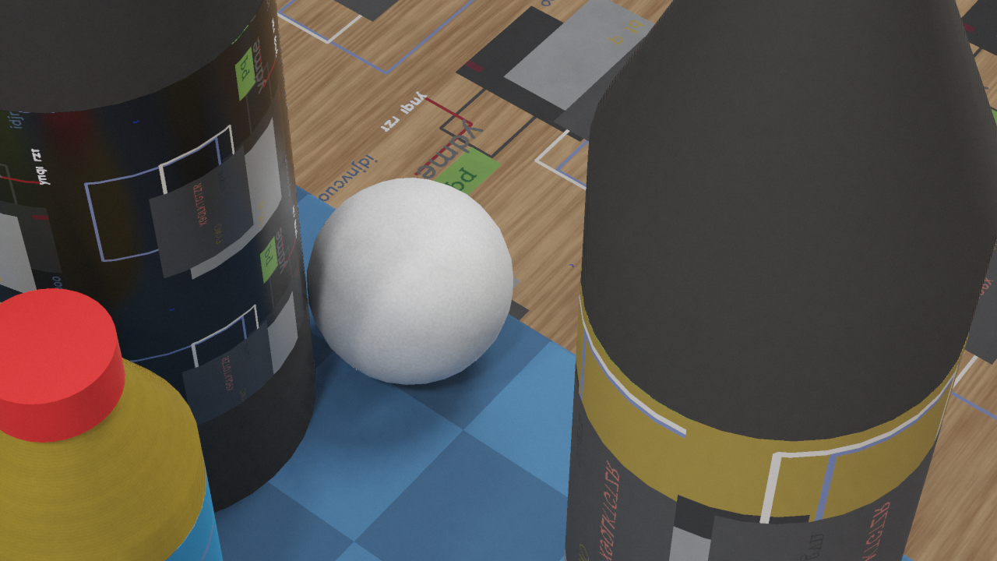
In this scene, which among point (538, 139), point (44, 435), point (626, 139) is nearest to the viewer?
point (626, 139)

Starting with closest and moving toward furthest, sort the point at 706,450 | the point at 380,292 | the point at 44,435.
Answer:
the point at 706,450 < the point at 44,435 < the point at 380,292

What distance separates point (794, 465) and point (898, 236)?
0.057 m

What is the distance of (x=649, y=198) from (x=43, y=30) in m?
0.132

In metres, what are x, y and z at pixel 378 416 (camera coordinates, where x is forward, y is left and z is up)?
(0.552, 0.033, -0.038)

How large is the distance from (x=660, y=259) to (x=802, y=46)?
48 millimetres

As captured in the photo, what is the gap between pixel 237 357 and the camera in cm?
49.2

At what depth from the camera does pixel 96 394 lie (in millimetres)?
401

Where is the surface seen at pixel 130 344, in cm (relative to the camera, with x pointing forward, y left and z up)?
(47.0, 8.7, -1.5)

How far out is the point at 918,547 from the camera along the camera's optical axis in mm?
1558

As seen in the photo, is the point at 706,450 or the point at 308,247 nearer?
the point at 706,450

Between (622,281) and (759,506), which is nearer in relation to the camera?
(622,281)

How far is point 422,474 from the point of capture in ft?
1.771

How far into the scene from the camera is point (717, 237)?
1.096ft

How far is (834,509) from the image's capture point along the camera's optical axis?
1.258 feet

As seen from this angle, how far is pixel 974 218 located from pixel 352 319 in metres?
0.220

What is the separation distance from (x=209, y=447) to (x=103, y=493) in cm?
9.7

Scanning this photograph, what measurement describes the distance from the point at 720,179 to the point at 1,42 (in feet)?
0.504

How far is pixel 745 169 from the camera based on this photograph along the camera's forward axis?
0.327m

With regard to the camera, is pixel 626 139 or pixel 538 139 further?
pixel 538 139

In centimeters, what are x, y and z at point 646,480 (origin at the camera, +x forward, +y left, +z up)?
(38.9, -2.9, -3.9)

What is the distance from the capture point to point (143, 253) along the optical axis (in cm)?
44.7

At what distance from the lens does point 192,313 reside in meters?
0.469
